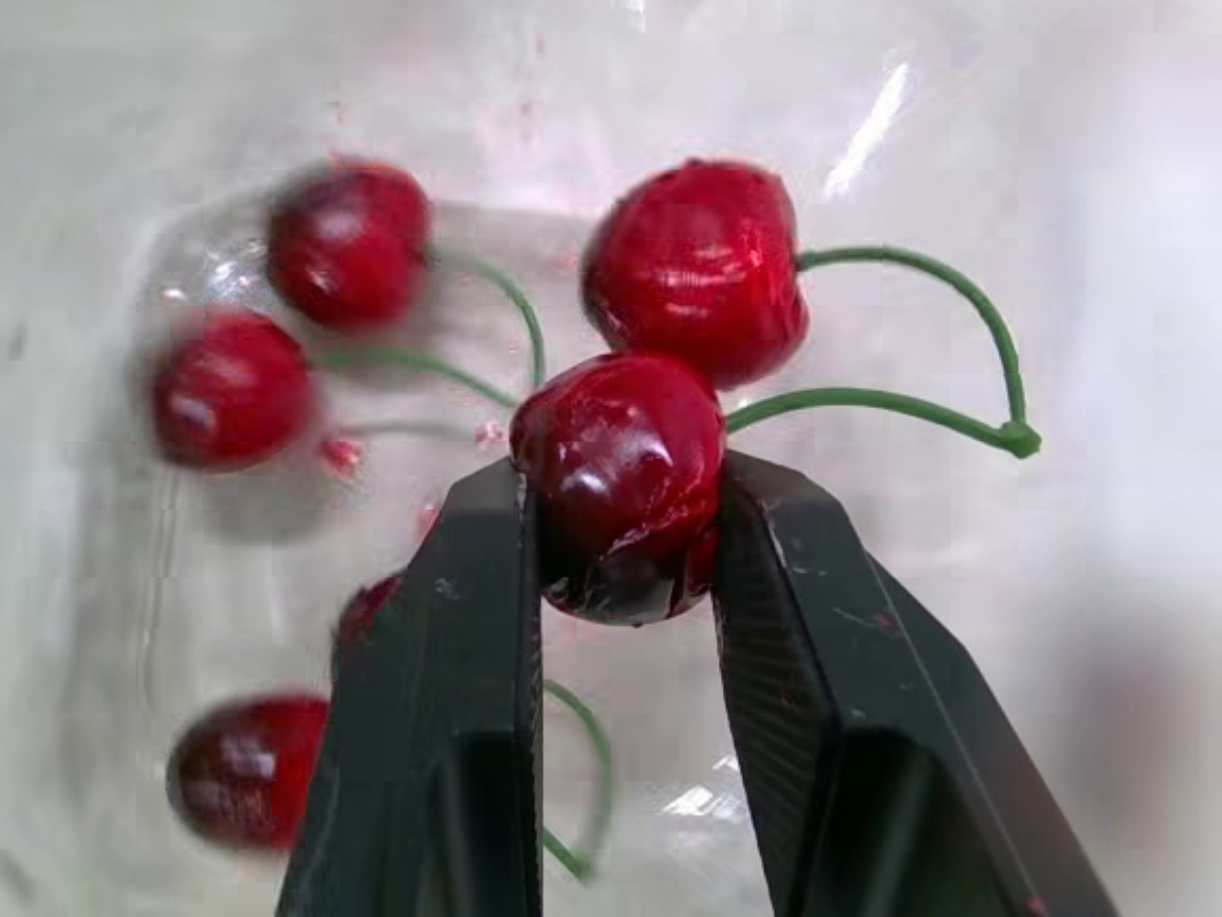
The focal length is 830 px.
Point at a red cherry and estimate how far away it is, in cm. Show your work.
Position in the image: (686, 270)
Edge pixels: (581, 290), (791, 263)
Span in the image = √((791 − 581)² + (290 − 263)²) = 212 px
Physical span ≈ 2.5 cm
Depth = focal length × physical span ÷ span in the image = 830 × 2.5 ÷ 212 = 9.8 cm
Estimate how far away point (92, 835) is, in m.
0.141
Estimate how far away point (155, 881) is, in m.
0.141
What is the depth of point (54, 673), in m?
0.145
